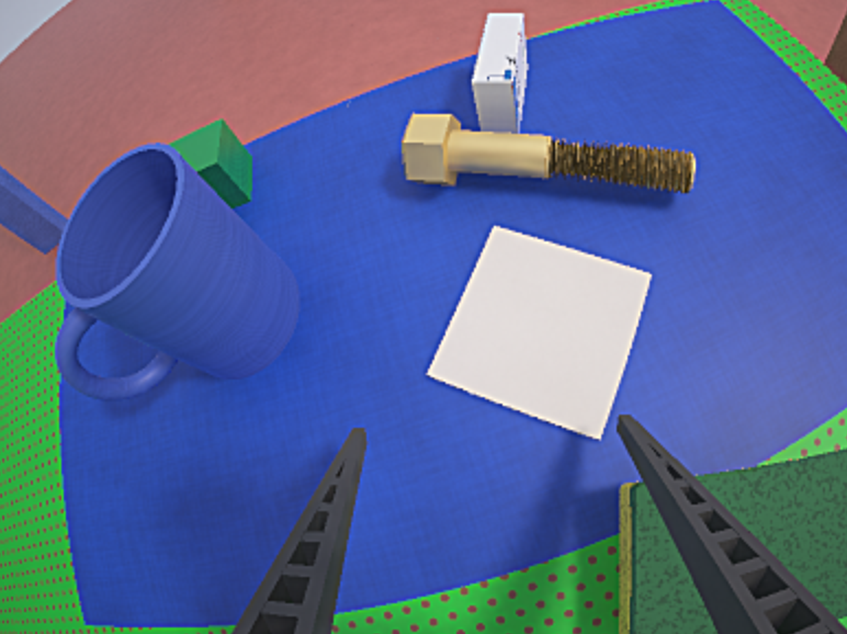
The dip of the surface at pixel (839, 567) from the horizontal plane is 0°.
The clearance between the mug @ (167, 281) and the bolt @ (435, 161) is 6.9cm.
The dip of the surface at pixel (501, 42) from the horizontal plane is 0°.
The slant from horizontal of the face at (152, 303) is 90°.
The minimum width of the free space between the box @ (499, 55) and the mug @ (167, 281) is 11.7cm.
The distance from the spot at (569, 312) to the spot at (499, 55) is 12.2cm.
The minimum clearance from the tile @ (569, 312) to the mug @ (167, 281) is 6.8cm.
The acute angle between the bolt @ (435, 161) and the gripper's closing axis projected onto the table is 14°.
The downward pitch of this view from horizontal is 66°.
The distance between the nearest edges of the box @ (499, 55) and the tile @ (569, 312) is 5.4cm.
